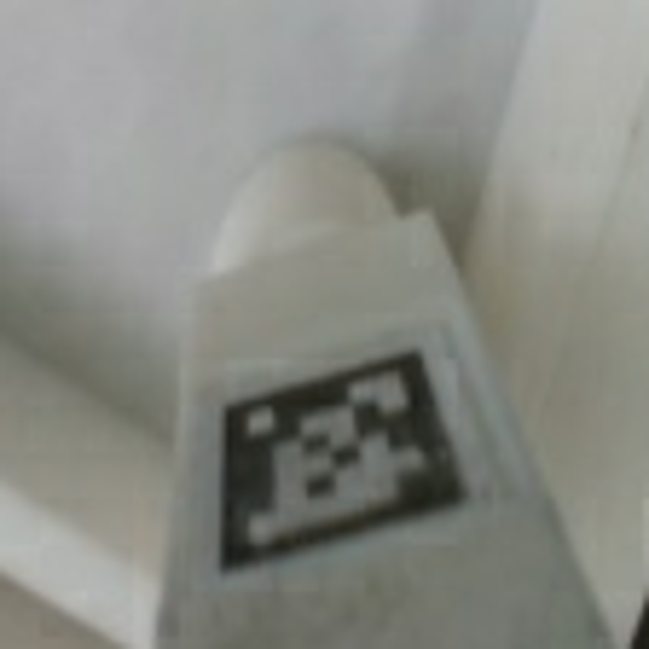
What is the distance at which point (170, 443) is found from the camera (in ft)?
0.460

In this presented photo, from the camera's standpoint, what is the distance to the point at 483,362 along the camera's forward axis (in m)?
0.087

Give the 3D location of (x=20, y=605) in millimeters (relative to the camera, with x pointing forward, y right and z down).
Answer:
(122, -41, 21)

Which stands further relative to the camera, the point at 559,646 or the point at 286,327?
the point at 286,327

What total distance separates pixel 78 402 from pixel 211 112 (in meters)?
0.031

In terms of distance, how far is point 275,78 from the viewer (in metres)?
0.134

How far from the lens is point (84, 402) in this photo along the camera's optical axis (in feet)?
0.442

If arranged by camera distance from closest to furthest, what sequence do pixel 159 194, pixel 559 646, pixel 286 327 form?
pixel 559 646 → pixel 286 327 → pixel 159 194

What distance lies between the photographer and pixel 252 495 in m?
0.079

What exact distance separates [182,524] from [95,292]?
64 mm

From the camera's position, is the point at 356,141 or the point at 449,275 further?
the point at 356,141

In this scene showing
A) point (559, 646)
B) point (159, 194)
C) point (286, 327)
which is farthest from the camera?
point (159, 194)

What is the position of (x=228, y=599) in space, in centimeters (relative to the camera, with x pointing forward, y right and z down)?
(7.0, -0.7, 1.2)

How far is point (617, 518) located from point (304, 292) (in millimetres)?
47

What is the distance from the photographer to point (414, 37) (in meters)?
0.135

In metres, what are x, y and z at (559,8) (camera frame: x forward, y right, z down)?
(0.126, 0.032, -0.024)

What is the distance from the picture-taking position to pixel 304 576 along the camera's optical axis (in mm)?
70

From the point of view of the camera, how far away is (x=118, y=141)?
0.437 ft

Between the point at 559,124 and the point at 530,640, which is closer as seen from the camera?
the point at 530,640

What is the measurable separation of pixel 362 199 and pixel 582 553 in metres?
0.040

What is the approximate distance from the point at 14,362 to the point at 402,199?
59 millimetres

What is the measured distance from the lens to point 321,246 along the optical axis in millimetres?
111
